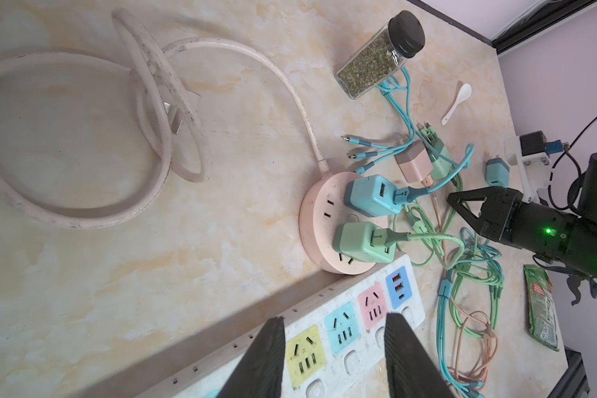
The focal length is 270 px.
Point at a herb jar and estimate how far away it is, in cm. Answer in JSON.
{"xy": [397, 41], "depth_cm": 27.6}
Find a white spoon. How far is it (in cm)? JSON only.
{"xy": [464, 92], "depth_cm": 52.7}
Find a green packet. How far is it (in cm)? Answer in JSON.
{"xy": [543, 324], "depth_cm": 52.0}
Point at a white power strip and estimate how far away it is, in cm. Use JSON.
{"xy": [335, 324], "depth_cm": 25.0}
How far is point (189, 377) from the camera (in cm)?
18.5
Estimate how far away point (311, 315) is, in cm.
23.8
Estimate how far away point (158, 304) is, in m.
0.20
